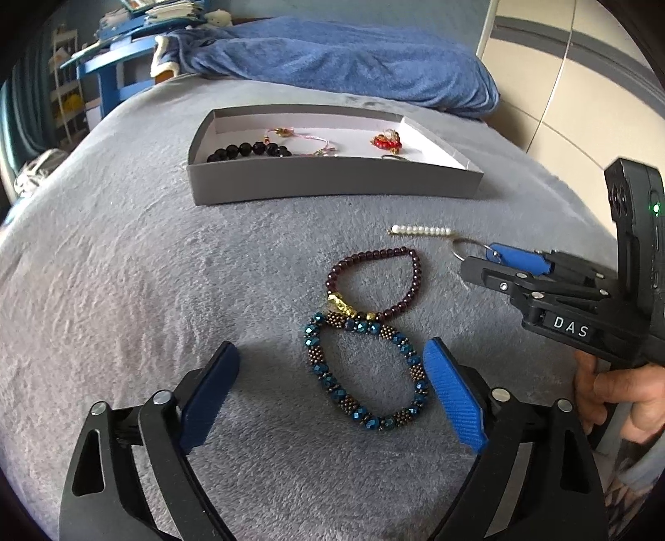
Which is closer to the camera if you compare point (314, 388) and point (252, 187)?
point (314, 388)
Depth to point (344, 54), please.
66.3 centimeters
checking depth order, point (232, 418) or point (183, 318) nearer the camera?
point (232, 418)
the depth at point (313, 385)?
10.6 centimeters
